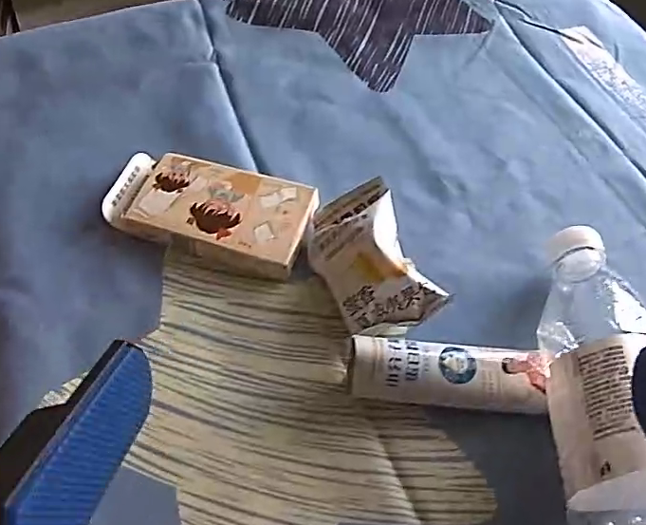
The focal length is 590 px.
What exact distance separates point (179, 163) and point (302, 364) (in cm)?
14.2

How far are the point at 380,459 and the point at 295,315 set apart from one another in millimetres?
86

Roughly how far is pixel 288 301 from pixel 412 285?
0.07 metres

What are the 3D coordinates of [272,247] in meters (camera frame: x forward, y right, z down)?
(0.308, -0.027, -0.008)

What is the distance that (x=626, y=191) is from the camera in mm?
368

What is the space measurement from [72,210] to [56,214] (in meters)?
0.01

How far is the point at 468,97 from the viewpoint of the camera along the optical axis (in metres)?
0.42

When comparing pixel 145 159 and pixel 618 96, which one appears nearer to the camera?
pixel 145 159

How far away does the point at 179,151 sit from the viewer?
0.36 metres

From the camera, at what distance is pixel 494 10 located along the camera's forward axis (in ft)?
1.55

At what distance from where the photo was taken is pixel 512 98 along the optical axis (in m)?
0.42

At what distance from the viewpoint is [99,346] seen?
283 millimetres

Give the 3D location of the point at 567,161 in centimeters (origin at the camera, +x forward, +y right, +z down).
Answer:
(38.3, 17.3, -6.9)

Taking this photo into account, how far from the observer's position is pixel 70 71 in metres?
0.39

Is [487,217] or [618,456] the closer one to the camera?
[618,456]

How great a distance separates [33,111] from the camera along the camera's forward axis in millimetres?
370

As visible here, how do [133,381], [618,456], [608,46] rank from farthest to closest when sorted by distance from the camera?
[608,46], [618,456], [133,381]

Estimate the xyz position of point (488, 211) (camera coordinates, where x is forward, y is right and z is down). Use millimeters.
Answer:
(350, 102, -31)

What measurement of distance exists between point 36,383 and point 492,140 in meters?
0.33

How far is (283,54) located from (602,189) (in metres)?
0.26

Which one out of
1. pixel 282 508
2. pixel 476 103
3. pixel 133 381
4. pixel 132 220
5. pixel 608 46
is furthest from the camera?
pixel 608 46

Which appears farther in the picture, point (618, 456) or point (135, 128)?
point (135, 128)

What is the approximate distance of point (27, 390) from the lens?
0.867 ft
